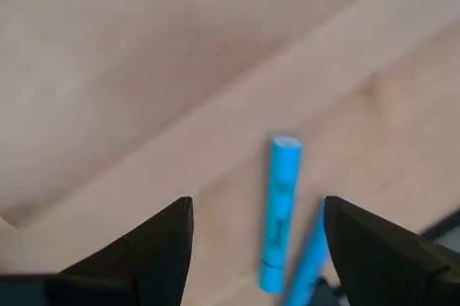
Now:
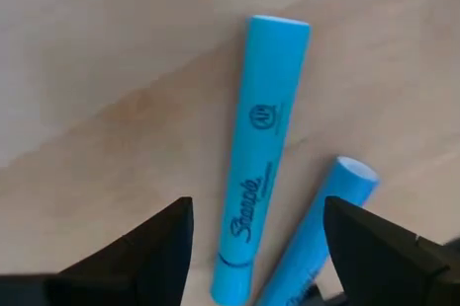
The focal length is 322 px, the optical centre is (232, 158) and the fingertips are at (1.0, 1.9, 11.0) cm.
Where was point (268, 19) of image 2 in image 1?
[280, 144]
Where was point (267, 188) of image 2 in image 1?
[287, 223]
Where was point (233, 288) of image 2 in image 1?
[274, 281]
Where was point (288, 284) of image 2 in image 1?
[306, 277]
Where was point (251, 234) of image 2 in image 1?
[281, 248]
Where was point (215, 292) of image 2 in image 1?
[263, 283]
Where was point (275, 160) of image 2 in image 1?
[291, 209]
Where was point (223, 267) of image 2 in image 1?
[266, 268]
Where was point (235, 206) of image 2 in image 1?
[273, 234]
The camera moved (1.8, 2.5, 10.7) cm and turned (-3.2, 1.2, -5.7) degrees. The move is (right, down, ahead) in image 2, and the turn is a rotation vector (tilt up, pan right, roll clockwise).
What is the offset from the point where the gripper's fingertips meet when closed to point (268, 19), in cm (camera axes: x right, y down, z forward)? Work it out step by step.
In image 1: (280, 144)
Lens distortion: small
With the camera's turn undone = (280, 144) rotated by (3.2, -1.2, 5.7) degrees = (275, 131)
Shift in y = 131 - 19 = 112 px
Pixels from centre = 131 - 158 = -27 px
Depth = (focal length * move down - pixels from centre * move ahead) / shift = (322 * 2.5 - (-27) * 10.7) / 112 = (805 - (-288.9)) / 112 = 1093.9 / 112 = 9.8 cm
Right of the camera = (x - centre x) * depth / focal length = (268 - 232) * 9.8 / 322 = 1.1 cm
Down from the camera = (y - centre y) * depth / focal length = (19 - 158) * 9.8 / 322 = -4.2 cm
Offset = (right, down, depth) - fingertips = (1.1, -4.2, 9.8) - (1.0, 1.9, 11.0) = (0.1, -6.1, -1.2) cm
Would closing now pinch that exact spot? no
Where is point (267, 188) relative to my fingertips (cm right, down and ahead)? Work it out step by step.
In image 1: (287, 223)
Lens distortion: small, but there's too little parallax to triangulate reliably
Depth by eye ≈ 11.9 cm
Right of the camera = (x - centre x) * depth / focal length = (267 - 232) * 11.9 / 322 = 1.3 cm
Down from the camera = (y - centre y) * depth / focal length = (188 - 158) * 11.9 / 322 = 1.1 cm
Offset = (right, down, depth) - fingertips = (1.3, 1.1, 11.9) - (1.0, 1.9, 11.0) = (0.3, -0.8, 0.9) cm
Would closing now pinch that exact spot? maybe
